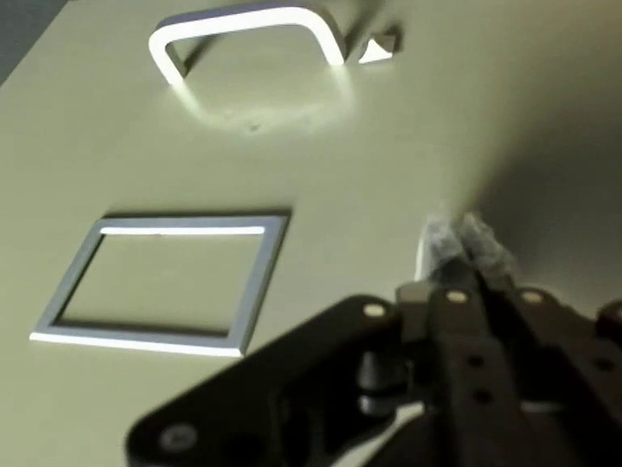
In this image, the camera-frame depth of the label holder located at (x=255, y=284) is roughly 28.3 centimetres.
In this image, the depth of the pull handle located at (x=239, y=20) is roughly 36.6 centimetres.
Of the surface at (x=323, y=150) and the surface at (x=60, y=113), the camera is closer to the surface at (x=323, y=150).
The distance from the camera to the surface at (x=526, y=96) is 29.7 centimetres.
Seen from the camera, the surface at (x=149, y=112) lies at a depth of 40.7 centimetres.
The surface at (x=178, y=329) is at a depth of 28.6 centimetres.
